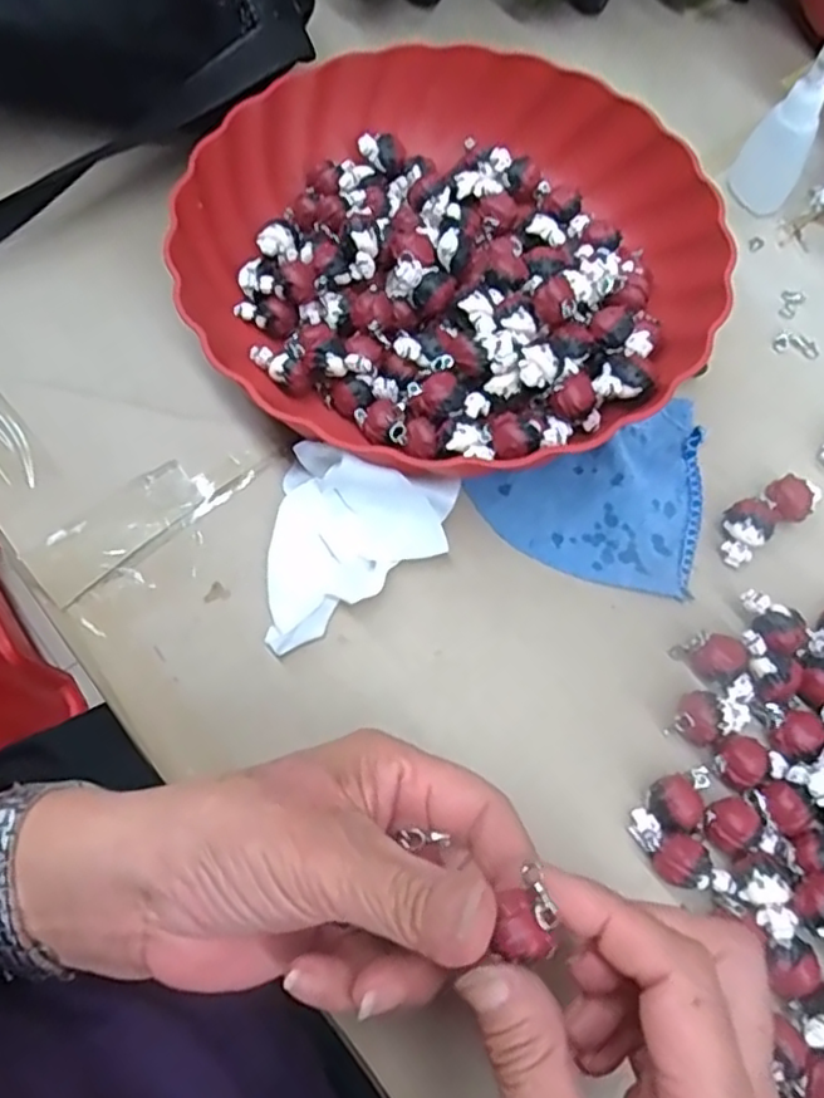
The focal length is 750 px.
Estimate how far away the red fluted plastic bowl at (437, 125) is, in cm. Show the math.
Edge pixels: (163, 253), (737, 253)
Real span ≈ 27.4 cm
Span in the image = 737 − 163 = 574 px
Distance = focal length × real span / span in the image = 750 × 27.4 / 574 = 35.8 cm
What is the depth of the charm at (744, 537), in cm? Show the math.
Edge pixels: (746, 498), (746, 564)
Real span ≈ 2.9 cm
Span in the image = 564 − 498 = 66 px
Distance = focal length × real span / span in the image = 750 × 2.9 / 66 = 33.0 cm
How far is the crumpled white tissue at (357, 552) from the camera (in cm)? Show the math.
Edge pixels: (303, 440), (303, 645)
Real span ≈ 8.3 cm
Span in the image = 645 − 440 = 205 px
Distance = focal length × real span / span in the image = 750 × 8.3 / 205 = 30.4 cm
